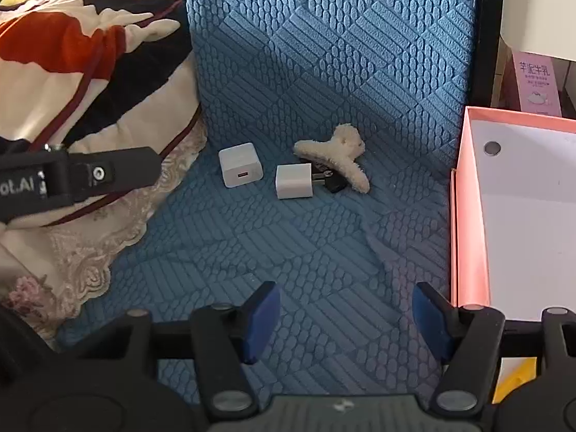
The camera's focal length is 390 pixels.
Fingers open to 0.7in. Is the white charger cube at 239,162 too wide for them? True or false? Answer: True.
Take the white charger cube at 239,162 as the reference point: in the frame, is the pink box at 529,85 up or down from it? Answer: up
To place the white charger cube at 239,162 at the pink box at 529,85, which direction across the image would it travel, left or right? Answer: right
In this wrist-camera image, is the pink box at 529,85 farther from the camera than the white charger cube at 239,162 or closer to it? Answer: farther
